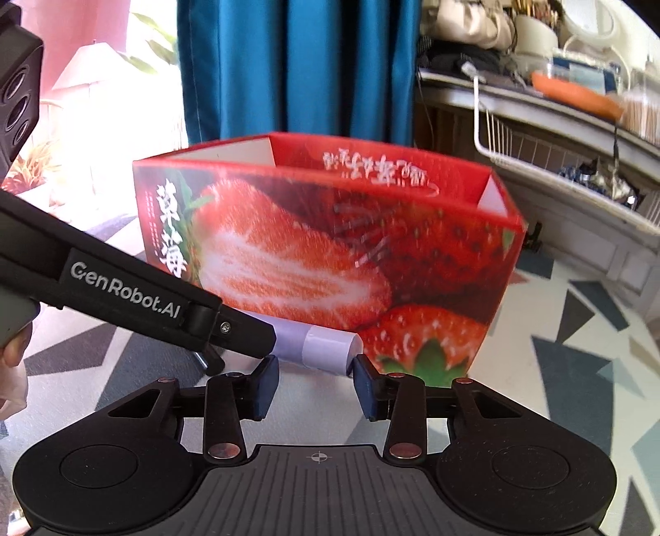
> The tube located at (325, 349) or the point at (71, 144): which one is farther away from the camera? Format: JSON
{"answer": "point at (71, 144)"}
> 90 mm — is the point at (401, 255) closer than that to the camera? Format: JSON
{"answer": false}
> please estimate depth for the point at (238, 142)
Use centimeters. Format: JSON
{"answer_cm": 34.6}
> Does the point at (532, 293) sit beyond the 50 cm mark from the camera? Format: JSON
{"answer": false}
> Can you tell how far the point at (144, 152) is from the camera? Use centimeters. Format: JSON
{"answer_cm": 75.4}
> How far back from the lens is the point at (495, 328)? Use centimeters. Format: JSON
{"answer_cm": 25.6}
